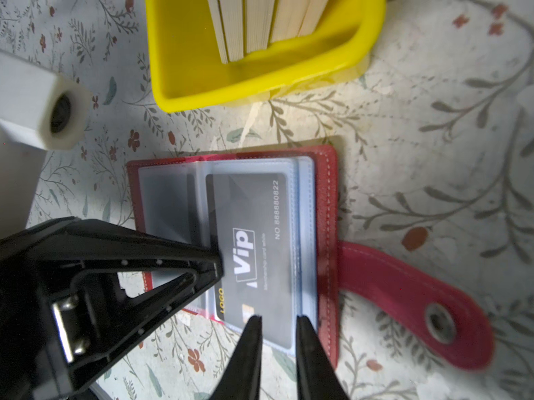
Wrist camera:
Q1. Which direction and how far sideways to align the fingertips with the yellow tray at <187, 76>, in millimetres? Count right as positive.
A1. -45

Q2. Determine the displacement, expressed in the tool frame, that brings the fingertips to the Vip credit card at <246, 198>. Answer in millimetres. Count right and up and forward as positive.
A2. -19, +36, +43

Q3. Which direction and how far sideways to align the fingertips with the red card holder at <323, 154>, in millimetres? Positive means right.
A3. +18

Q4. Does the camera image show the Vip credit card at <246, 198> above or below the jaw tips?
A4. Above

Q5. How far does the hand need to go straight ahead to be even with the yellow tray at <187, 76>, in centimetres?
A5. 5.7

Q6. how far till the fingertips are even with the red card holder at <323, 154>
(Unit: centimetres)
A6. 3.8

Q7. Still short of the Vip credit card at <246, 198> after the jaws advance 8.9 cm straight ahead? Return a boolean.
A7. False

